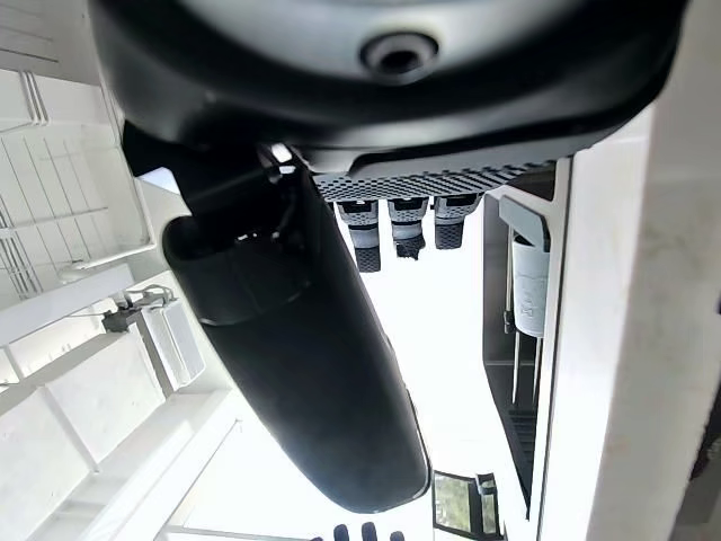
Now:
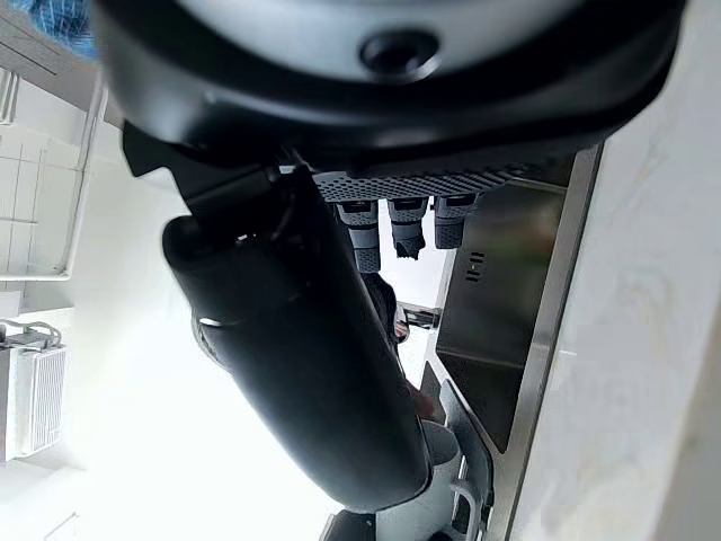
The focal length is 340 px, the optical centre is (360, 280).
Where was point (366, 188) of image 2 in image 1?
on the gripper
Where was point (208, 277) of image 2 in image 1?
on the gripper
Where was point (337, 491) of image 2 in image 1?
on the gripper
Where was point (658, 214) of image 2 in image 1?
out of view
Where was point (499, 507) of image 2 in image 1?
[558, 245]
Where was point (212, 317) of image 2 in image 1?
on the gripper
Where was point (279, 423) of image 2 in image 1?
on the gripper
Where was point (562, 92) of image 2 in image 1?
on the gripper
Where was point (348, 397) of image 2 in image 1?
on the gripper
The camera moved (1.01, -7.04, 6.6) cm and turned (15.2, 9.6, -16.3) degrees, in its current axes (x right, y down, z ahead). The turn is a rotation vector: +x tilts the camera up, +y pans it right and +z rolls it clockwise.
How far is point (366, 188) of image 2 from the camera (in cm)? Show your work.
Same point in image 1: it moves with the camera, so can't triangulate
Depth ≈ 9.5 cm
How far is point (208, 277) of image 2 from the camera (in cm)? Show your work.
Same point in image 1: it moves with the camera, so can't triangulate
Depth ≈ 5.6 cm
